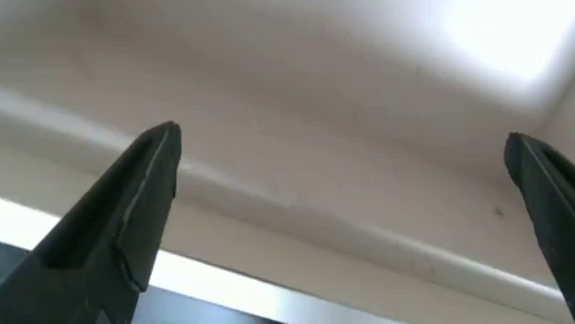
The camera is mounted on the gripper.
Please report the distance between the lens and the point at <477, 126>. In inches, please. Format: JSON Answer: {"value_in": 12.4}
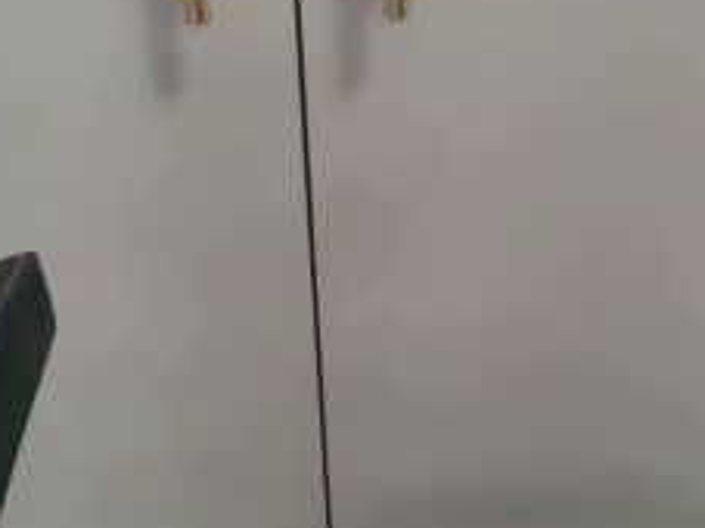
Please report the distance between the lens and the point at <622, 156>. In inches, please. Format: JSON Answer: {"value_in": 17.4}
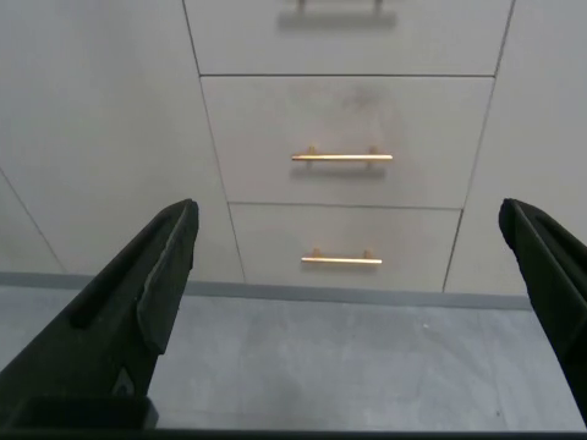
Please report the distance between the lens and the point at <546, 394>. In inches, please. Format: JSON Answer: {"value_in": 26.6}
